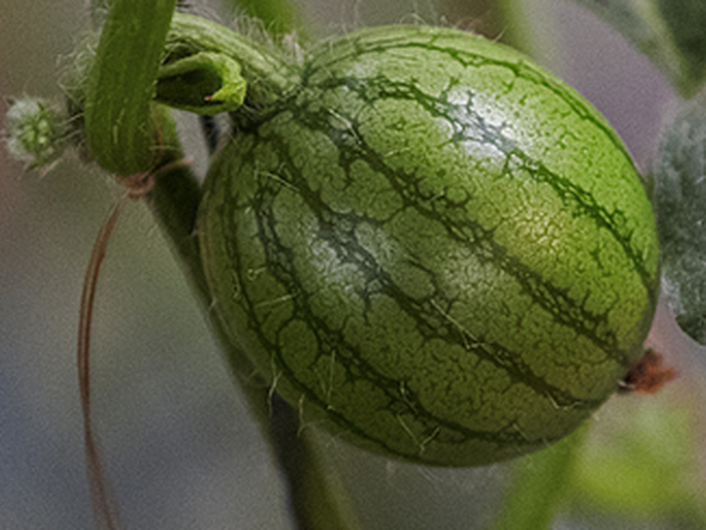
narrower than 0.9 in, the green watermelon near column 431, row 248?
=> No
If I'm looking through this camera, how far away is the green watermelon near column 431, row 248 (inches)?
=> 8.0
